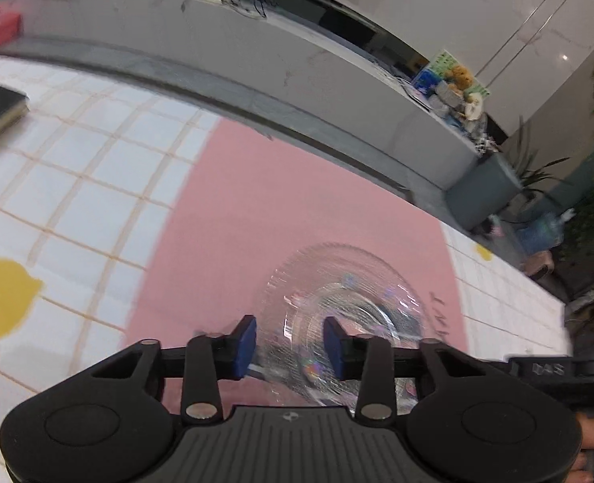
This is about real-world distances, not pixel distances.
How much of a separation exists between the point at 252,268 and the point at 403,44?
150.9 centimetres

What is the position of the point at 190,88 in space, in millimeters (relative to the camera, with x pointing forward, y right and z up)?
(958, -393, 576)

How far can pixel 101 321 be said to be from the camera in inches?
4.98

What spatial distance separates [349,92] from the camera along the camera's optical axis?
1.139 meters

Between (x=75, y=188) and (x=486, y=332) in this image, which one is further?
(x=486, y=332)

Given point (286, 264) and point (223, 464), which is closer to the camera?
point (223, 464)

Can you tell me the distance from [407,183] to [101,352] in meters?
1.397

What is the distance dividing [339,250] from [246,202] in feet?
0.271

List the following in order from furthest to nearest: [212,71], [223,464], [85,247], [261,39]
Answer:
[212,71]
[261,39]
[85,247]
[223,464]

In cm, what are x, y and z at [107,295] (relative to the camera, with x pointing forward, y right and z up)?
(13.6, -10.2, -2.8)

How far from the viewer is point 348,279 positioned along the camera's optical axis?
8.87 inches

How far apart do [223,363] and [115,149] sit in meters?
0.187

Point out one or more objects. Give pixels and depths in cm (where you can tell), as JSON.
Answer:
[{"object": "white checked cloth", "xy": [89, 179], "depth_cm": 16.5}, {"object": "clear glass plate", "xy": [348, 290]}, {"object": "pink mat", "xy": [269, 210], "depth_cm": 22.7}]

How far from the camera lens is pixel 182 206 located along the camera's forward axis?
0.627 ft

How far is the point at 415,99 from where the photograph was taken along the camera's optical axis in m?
1.183

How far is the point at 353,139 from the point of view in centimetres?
129.9

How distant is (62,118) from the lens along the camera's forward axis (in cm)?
17.7

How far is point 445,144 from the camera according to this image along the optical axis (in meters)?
1.285
